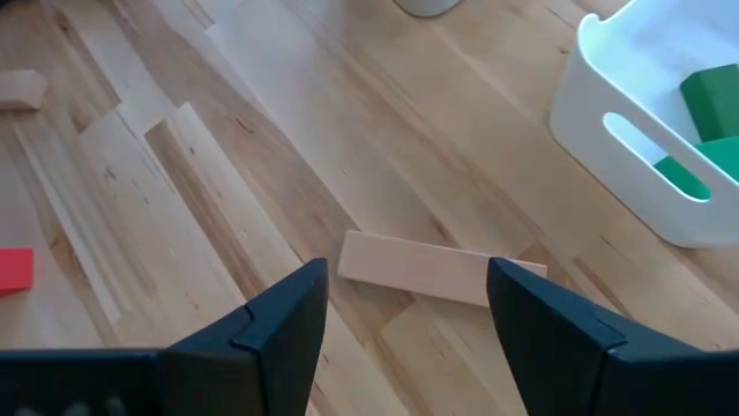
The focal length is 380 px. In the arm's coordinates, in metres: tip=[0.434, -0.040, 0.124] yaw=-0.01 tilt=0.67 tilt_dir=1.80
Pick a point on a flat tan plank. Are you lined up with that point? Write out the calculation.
Flat tan plank: pixel (439, 268)
Going straight down, the gripper lands at: (432, 298)
Error right in the image ≈ 0.005 m
Error up in the image ≈ 0.018 m
Image right, in the arm's axes = (cos(yaw), sin(yaw)) = (cos(-0.01), sin(-0.01)) = (1.000, -0.010)
Image up, in the arm's axes = (-sin(yaw), cos(yaw)) = (0.010, 1.000)
Move = error right · image right + error up · image up = 0.005 · (1.000, -0.010) + 0.018 · (0.010, 1.000) = (0.005, 0.018) m
Target = tip + move = (0.434, -0.040) + (0.005, 0.018) = (0.439, -0.022) m
Distance to move = √(0.005² + 0.018²) = 0.019 m
Lined up (within 0.02 m)? 0.019 < 0.02, so yes
